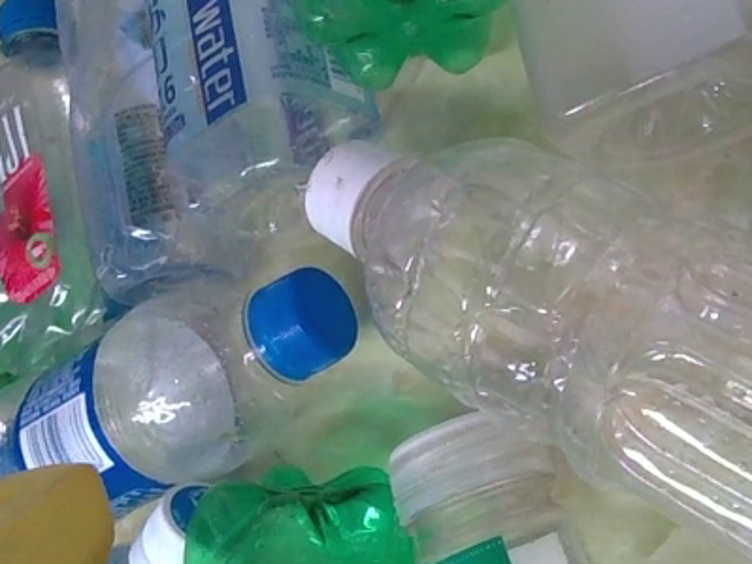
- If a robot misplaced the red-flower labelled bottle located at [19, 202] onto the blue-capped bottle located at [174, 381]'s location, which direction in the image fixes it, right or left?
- Left
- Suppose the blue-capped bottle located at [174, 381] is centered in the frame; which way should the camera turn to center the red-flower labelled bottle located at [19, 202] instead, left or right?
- Left
